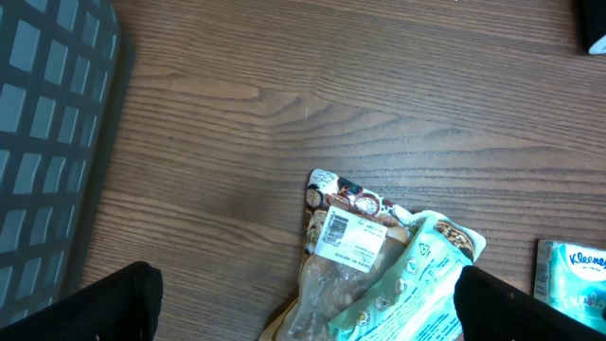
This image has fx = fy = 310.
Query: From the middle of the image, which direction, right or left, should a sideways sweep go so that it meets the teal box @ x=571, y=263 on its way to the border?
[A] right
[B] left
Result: [A] right
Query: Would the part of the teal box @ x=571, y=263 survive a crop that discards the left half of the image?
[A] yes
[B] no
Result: [A] yes
